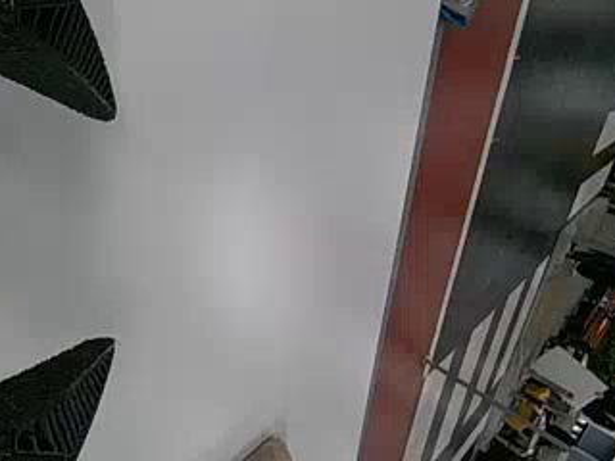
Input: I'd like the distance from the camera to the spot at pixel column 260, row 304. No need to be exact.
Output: 14 inches.
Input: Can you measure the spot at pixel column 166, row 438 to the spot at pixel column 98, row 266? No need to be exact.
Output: 7 inches.
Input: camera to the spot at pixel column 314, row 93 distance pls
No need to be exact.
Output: 12 inches.
